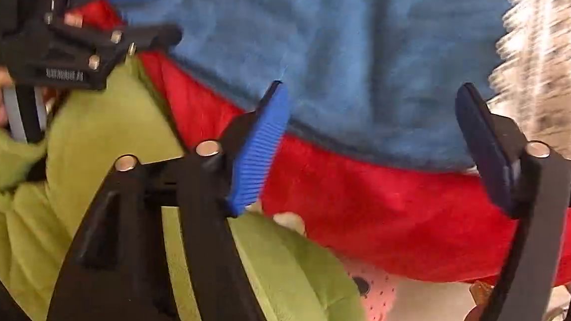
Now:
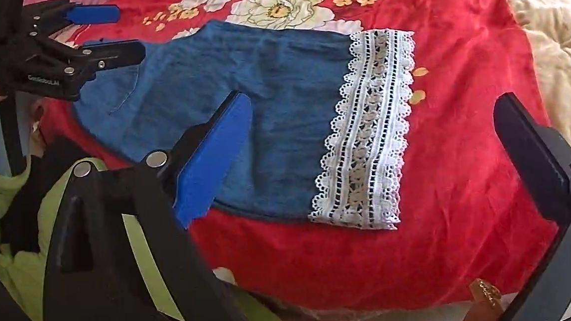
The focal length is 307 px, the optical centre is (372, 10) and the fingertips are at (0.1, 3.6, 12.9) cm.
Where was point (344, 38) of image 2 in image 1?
out of view
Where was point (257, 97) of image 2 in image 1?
out of view
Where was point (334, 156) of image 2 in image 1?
[516, 69]
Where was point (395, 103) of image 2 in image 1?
out of view
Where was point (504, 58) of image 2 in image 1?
out of view
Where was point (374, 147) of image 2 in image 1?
out of view
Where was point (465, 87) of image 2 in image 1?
out of view
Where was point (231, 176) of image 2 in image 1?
[331, 90]
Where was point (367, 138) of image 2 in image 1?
[565, 48]
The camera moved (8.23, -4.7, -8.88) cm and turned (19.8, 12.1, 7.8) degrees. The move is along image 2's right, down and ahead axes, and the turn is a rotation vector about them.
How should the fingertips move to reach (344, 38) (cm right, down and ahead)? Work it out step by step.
In image 1: out of view, so can't triangulate
Depth by eye ≈ 34.4 cm
Right of the camera = (x − centre x) × depth ÷ focal length = (344 − 372) × 34.4 ÷ 307 = -3.1 cm
Down from the camera = (y − centre y) × depth ÷ focal length = (38 − 10) × 34.4 ÷ 307 = 3.1 cm
Offset = (right, down, depth) − fingertips = (-3.1, 3.1, 34.4) − (0.1, 3.6, 12.9) = (-3.2, -0.5, 21.5) cm
Between the fingers? no
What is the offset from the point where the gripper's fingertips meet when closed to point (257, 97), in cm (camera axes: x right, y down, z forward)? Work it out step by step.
In image 1: out of view, so can't triangulate
Depth by eye ≈ 29.5 cm
Right of the camera ≈ -12.0 cm
Down from the camera ≈ 9.1 cm
Offset = (right, down, depth) − fingertips = (-12.0, 9.1, 29.5) − (0.1, 3.6, 12.9) = (-12.1, 5.5, 16.6) cm
Between the fingers? no
